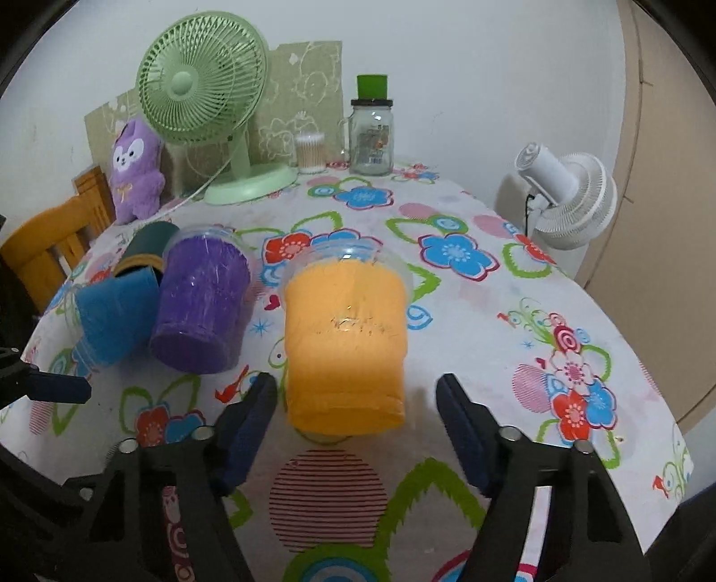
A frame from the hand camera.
Query: Which is further into the scene, the surface at (x=253, y=245) or the surface at (x=188, y=151)? Reply in plain English.
Result: Out of the surface at (x=253, y=245) and the surface at (x=188, y=151), the one further from the camera is the surface at (x=188, y=151).
Query: How far is the surface at (x=211, y=92) located from the surface at (x=357, y=284)? Reply in plain English.
Result: Measured point to point, the surface at (x=211, y=92) and the surface at (x=357, y=284) are 13.1in apart.
Query: How much distance lies between the surface at (x=253, y=245) and the surface at (x=311, y=472), point to point? Reply in plain English.
Result: Between the surface at (x=253, y=245) and the surface at (x=311, y=472), the distance is 9.3in.
